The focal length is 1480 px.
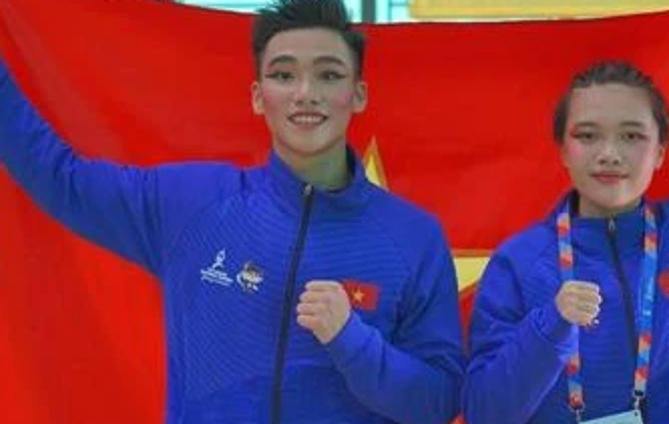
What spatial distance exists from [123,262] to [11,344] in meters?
0.28

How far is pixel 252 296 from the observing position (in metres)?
2.33

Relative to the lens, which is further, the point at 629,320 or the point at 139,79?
the point at 139,79

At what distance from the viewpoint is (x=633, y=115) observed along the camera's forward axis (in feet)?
7.77

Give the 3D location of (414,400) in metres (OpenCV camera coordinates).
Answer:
(0.12, 0.28, 2.21)

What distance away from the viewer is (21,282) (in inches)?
119

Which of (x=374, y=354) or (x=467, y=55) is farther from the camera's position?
(x=467, y=55)

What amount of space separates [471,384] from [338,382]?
0.69 feet

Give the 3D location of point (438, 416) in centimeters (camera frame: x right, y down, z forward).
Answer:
(16, 31, 225)

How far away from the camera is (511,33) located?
304 centimetres

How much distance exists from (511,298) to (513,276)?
0.04m

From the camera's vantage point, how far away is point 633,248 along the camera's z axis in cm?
238

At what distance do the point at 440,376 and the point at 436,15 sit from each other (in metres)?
4.10

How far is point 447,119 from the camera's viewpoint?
10.2 ft

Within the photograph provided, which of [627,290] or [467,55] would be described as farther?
[467,55]

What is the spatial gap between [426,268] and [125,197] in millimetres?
551

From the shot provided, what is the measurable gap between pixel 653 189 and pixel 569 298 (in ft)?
3.01

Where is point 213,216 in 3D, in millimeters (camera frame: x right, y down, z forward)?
(-195, 7, 2427)

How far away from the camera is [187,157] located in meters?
3.06

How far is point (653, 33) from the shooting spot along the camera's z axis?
9.61 feet

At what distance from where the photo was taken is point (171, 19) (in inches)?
120
